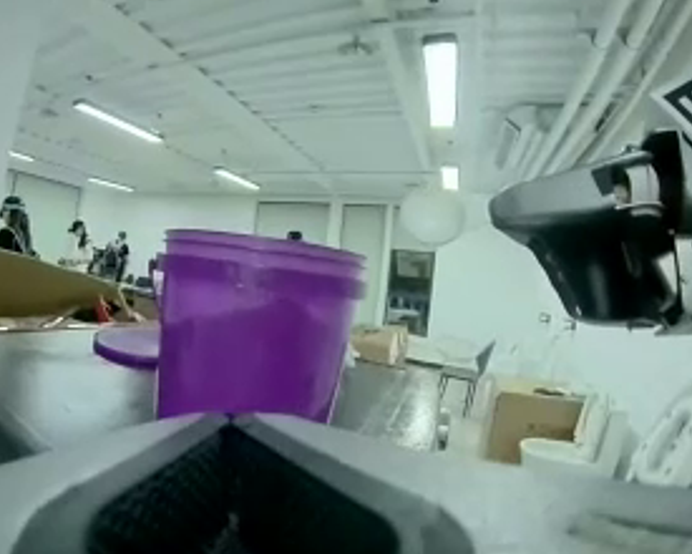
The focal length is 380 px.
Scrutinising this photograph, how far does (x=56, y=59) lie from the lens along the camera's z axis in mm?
2319

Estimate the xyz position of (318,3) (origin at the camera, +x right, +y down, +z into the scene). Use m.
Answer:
(-0.076, -1.671, 2.022)

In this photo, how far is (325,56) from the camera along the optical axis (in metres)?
2.641

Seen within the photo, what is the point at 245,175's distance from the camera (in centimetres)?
452.1

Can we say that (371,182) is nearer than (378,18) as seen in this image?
No

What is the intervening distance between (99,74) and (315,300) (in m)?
3.782

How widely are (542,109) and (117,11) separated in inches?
135.85

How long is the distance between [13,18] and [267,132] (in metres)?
3.190

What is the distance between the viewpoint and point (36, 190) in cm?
344.1

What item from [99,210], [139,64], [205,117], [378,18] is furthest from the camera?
[99,210]

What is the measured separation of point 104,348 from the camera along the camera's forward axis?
1.426 ft

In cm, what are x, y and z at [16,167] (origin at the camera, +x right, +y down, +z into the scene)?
(-371.8, -120.9, 314.2)

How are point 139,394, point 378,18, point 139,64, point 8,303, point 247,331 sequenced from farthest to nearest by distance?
1. point 139,64
2. point 378,18
3. point 8,303
4. point 139,394
5. point 247,331

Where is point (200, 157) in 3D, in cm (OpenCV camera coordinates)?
(-167.8, -141.7, 410.2)

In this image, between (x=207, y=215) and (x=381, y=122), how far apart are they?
2.486 metres

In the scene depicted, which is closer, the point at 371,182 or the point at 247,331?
the point at 247,331

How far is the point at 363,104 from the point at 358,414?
348.1 centimetres

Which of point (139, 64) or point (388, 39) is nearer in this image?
point (388, 39)

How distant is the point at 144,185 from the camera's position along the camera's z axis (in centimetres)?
421.5

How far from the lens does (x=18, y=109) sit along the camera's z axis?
1.040 metres

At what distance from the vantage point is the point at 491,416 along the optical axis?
2715 millimetres

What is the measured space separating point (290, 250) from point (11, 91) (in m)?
1.608

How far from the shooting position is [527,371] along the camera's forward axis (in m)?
4.213
